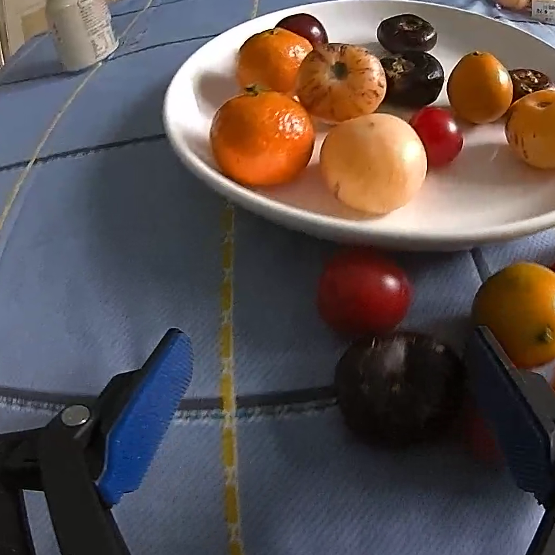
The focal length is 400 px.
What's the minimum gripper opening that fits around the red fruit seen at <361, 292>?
It measures about 3.2 centimeters.
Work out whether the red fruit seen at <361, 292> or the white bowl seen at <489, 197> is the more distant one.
The white bowl is deeper.
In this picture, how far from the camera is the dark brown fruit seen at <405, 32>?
I'd estimate 26.4 centimeters.
